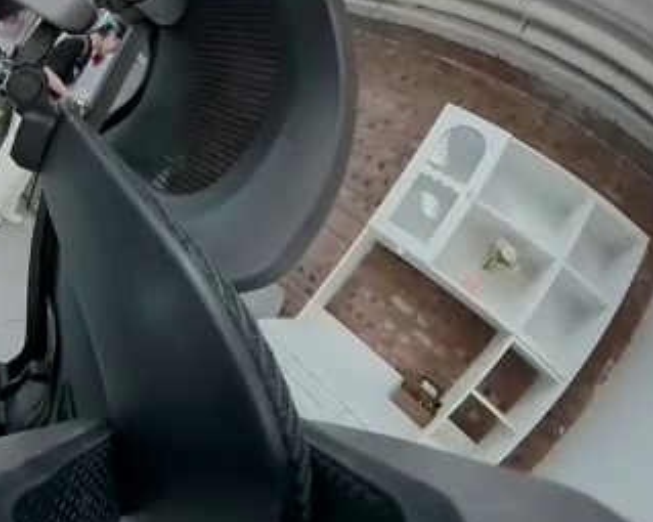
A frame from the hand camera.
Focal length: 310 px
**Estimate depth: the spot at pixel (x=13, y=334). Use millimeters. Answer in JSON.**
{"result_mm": 826}

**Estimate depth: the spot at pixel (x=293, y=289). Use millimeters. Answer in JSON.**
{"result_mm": 1710}

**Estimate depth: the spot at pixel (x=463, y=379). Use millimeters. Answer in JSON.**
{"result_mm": 1315}

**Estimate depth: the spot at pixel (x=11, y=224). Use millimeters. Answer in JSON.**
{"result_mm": 1361}

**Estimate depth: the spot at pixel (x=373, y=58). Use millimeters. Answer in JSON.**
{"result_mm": 1798}

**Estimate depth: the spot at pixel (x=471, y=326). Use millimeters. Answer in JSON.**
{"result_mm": 1463}

